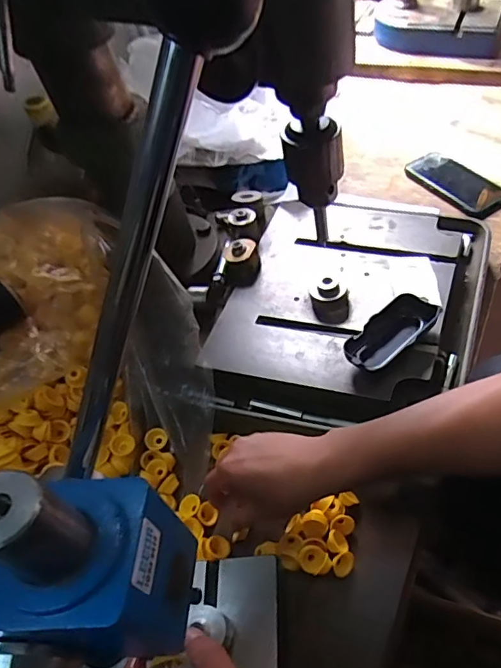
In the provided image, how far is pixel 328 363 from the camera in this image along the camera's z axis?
0.521 m

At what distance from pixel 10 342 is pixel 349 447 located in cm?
38.0

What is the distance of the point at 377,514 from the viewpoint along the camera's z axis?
0.459 m

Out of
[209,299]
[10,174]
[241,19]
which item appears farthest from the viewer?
[10,174]

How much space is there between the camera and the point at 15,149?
73.7cm

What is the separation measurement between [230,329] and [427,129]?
0.598 m

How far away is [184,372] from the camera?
1.870 ft

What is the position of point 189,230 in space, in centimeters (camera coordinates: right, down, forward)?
(-6.3, -11.3, 65.5)

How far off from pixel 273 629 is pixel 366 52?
113.5 cm

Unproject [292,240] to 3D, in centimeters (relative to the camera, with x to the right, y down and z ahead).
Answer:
(6.3, -11.0, 67.1)

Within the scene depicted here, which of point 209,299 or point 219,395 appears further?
point 209,299

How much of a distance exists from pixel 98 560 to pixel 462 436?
26.7cm

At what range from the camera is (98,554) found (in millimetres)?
207

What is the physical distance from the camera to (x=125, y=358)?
58.3 centimetres

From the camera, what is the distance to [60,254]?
630 mm

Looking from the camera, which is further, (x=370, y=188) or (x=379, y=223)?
(x=370, y=188)

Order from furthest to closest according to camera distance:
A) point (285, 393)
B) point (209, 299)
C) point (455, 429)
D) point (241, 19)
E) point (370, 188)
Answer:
1. point (370, 188)
2. point (209, 299)
3. point (285, 393)
4. point (455, 429)
5. point (241, 19)

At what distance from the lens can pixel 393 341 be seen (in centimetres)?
52.0

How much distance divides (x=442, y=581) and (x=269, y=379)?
20.26 inches

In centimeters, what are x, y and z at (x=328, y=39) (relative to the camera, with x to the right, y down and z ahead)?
(5.9, -19.2, 37.4)

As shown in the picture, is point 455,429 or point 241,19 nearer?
point 241,19

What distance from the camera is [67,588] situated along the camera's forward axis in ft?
0.651

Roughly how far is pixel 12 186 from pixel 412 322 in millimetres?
555
